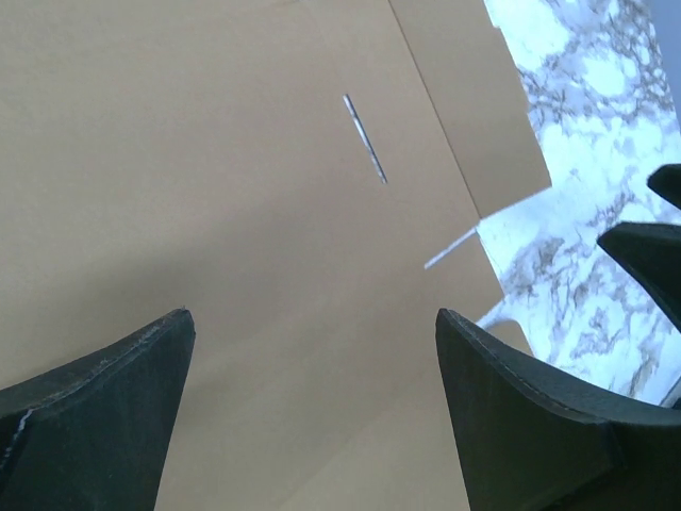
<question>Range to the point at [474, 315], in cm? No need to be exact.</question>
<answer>about 33 centimeters</answer>
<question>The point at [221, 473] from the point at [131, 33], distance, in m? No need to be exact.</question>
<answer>about 0.22 meters</answer>
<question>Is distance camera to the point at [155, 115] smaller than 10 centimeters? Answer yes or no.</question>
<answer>no</answer>
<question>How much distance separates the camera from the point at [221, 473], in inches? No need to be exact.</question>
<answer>about 9 inches</answer>
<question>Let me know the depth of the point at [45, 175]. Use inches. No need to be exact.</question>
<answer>about 8 inches</answer>
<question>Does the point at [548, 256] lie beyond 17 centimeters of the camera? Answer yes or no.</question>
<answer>yes</answer>
